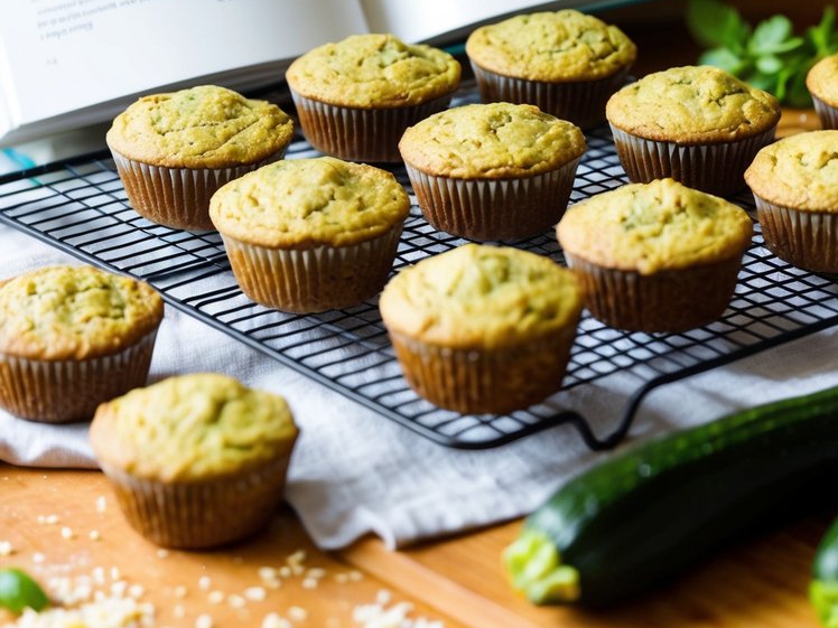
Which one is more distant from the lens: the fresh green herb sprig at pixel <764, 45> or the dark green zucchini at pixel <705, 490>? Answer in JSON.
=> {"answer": "fresh green herb sprig"}
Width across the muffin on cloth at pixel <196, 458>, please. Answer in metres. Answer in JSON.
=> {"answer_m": 0.066}
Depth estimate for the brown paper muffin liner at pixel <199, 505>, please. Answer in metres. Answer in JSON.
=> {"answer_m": 0.862}
